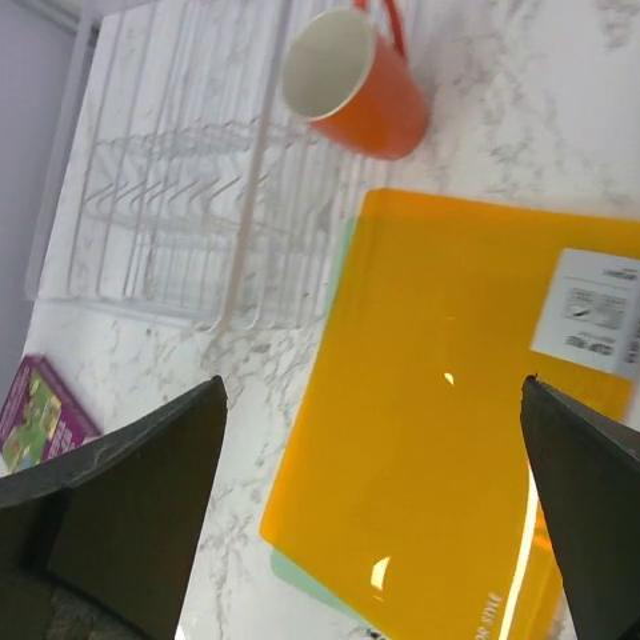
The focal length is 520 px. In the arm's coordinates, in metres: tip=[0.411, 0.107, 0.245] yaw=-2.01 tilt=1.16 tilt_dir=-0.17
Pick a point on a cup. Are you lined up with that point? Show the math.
Cup: pixel (332, 80)
Spot straight below the gripper: (560, 415)
Error right in the image ≈ -0.131 m
Error up in the image ≈ 0.255 m
Image right, in the arm's axes = (cos(yaw), sin(yaw)) = (cos(-2.01), sin(-2.01)) = (-0.425, -0.905)
Image up, in the arm's axes = (-sin(yaw), cos(yaw)) = (0.905, -0.425)
Move = error right × image right + error up × image up = -0.131 × (-0.425, -0.905) + 0.255 × (0.905, -0.425) = (0.286, 0.010) m
Goal = tip + move = (0.411, 0.107) + (0.286, 0.010) = (0.697, 0.117) m
Length of the move = √(0.286² + 0.010²) = 0.286 m
Lined up (within 0.02 m)? 0.286 ≥ 0.02, so no
